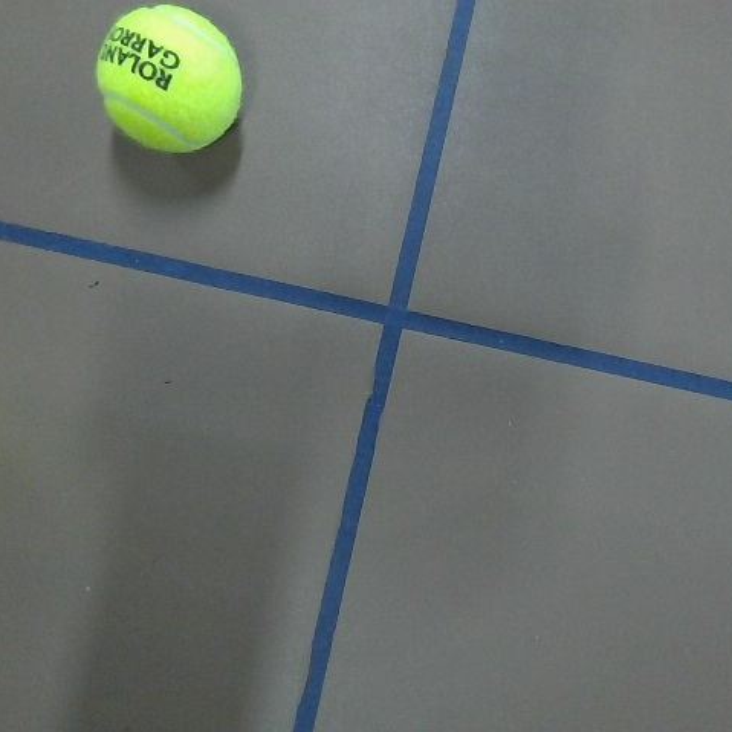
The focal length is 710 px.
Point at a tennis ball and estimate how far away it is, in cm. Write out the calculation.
Pixel: (170, 83)
Edges: (97, 78), (240, 78)
Span in the image = 240 - 97 = 143 px
Actual span ≈ 6.6 cm
Depth = focal length × actual span / span in the image = 710 × 6.6 / 143 = 32.8 cm
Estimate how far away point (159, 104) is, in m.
0.328
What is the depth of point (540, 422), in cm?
38.0
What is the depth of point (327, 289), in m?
0.380
